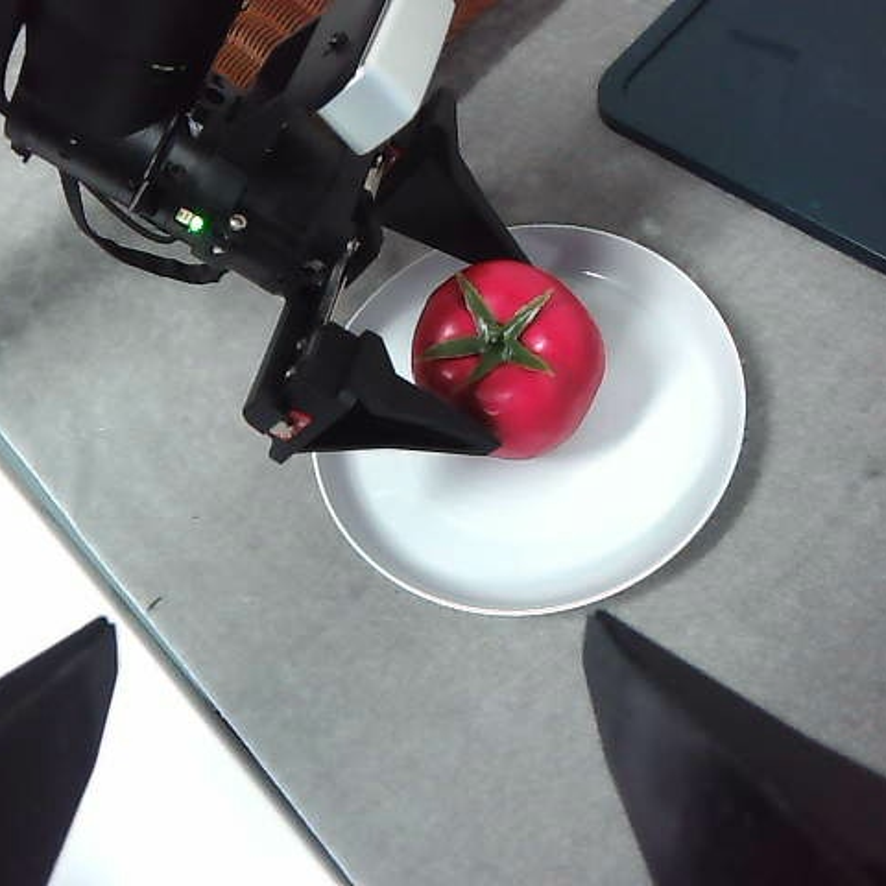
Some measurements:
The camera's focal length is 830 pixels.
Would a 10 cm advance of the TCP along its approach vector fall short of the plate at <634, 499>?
Yes
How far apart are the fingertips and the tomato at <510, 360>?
21.4 cm
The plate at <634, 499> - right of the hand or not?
Yes
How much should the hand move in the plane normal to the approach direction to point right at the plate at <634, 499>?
Right by 11.6 cm / down by 7.5 cm
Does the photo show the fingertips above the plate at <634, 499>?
No
